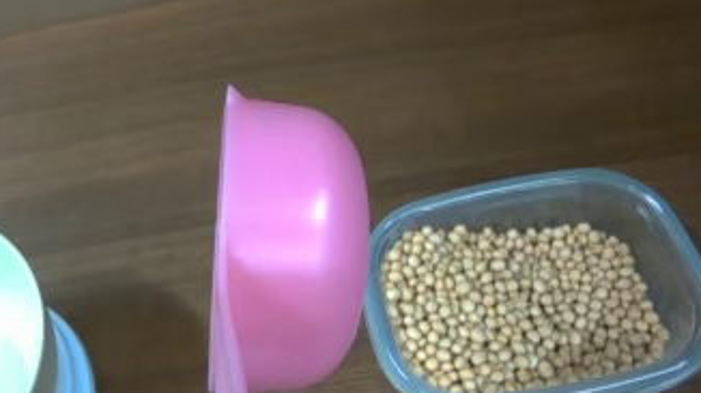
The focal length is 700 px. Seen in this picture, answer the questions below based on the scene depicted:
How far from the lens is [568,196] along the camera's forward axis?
39.2cm

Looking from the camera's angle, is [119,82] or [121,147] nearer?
[121,147]

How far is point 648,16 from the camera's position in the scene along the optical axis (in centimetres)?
54.9

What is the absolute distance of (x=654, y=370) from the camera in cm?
32.8

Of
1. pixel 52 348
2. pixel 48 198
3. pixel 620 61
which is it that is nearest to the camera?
pixel 52 348

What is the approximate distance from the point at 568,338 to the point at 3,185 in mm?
390

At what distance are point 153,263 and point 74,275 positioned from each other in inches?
2.14

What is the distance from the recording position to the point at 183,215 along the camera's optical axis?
0.467m

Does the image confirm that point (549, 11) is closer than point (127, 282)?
No

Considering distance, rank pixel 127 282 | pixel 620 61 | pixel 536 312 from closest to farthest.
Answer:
1. pixel 536 312
2. pixel 127 282
3. pixel 620 61

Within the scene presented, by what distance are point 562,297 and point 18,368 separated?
0.299m

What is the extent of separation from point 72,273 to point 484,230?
0.264 meters

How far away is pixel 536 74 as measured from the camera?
1.717 feet

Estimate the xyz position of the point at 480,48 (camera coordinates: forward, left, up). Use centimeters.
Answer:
(53.9, -9.5, 11.1)

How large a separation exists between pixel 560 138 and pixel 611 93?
55 millimetres

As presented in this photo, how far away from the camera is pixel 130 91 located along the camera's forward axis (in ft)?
1.737

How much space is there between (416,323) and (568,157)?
7.59 inches

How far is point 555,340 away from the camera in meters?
0.368

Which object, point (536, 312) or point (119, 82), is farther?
point (119, 82)

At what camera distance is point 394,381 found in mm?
335

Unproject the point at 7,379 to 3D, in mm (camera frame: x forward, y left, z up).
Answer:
(365, 190, -102)

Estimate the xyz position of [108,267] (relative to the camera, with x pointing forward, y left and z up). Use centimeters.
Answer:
(44.6, 16.1, -4.7)

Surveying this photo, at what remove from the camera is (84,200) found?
475 mm
